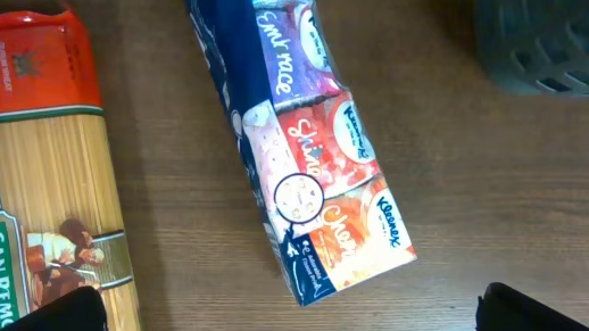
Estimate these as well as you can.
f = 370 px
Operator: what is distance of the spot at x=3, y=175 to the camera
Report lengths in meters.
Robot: It's roughly 0.206 m from the lens.
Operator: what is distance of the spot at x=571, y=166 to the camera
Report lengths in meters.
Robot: It's roughly 0.288 m from the lens.
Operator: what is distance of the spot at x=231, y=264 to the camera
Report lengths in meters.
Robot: It's roughly 0.250 m from the lens.
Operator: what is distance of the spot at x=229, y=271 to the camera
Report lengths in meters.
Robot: It's roughly 0.250 m from the lens.
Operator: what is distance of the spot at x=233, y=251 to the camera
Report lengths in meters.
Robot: It's roughly 0.251 m from the lens.
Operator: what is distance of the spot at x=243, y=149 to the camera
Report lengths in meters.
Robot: It's roughly 0.216 m from the lens.
